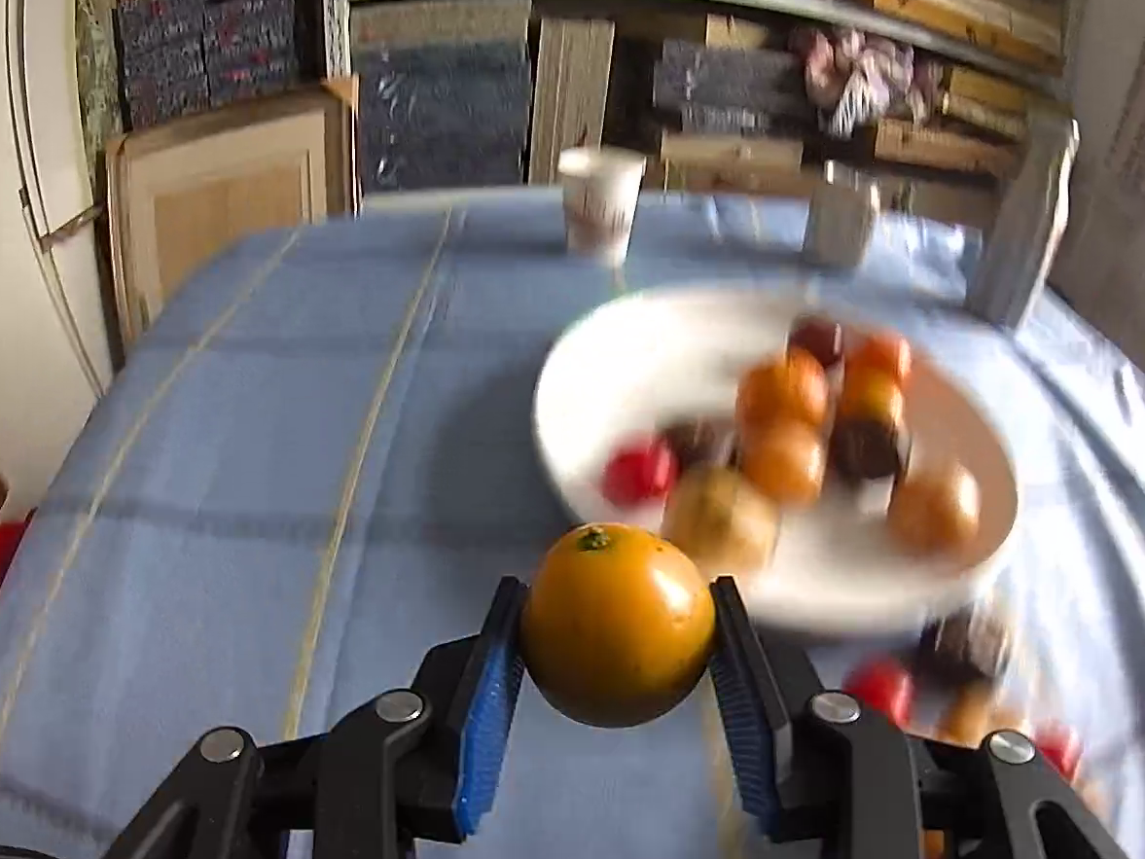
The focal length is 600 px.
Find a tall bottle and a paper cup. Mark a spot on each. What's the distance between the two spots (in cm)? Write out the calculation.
Tall bottle: at (1031, 217), depth: about 40.4 cm
Paper cup: at (599, 181), depth: about 44.3 cm
Offset in the image plane: about 37.9 cm
Depth offset = 44.3 - 40.4 = 3.9 cm
Straight-line distance = sqrt(offset in the image plane^2 + depth offset^2) = sqrt(37.9^2 + 3.9^2) = 38.1 cm
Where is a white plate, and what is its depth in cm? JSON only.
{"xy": [653, 357], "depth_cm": 35.4}
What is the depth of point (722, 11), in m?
1.12
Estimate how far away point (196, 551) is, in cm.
23.3
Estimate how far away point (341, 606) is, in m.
0.23
